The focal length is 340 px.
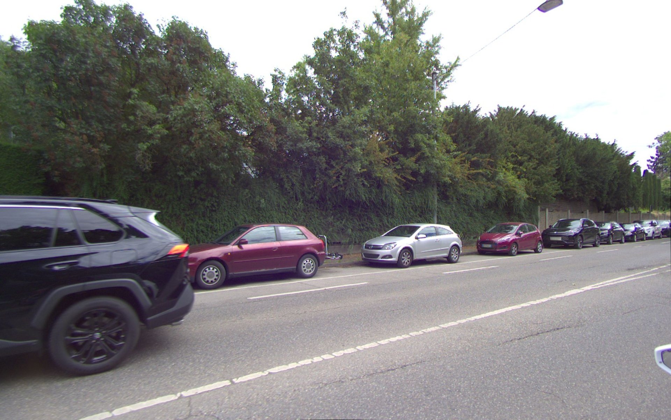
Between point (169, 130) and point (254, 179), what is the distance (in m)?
3.20

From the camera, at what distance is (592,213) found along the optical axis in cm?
3180

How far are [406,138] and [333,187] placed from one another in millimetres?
4260

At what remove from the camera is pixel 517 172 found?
74.1 feet

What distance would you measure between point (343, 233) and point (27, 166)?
9.95 meters

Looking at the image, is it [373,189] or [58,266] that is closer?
[58,266]

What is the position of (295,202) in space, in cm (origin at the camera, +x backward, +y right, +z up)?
(-1285, -158, 37)

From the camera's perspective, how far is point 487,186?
19.4 meters

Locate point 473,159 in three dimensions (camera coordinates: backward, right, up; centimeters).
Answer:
(-1940, 763, 288)

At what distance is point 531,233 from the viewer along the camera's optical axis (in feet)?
54.6

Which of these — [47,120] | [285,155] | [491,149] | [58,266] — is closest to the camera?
[58,266]

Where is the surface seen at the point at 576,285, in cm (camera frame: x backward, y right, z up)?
(-755, 524, -154)

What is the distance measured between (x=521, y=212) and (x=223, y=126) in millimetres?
19946

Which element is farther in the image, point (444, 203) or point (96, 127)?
point (444, 203)

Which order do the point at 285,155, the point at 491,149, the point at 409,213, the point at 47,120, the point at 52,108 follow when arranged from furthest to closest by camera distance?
the point at 491,149 > the point at 409,213 > the point at 285,155 > the point at 52,108 > the point at 47,120

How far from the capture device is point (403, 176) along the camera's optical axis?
1649 cm

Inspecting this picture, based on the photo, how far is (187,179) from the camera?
10612 millimetres

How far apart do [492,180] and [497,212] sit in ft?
6.88

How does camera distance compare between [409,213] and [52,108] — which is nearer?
[52,108]

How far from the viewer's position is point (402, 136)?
16.0 m

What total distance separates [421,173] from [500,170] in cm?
633

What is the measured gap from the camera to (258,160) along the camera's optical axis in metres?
12.8

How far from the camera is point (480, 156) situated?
64.1 ft
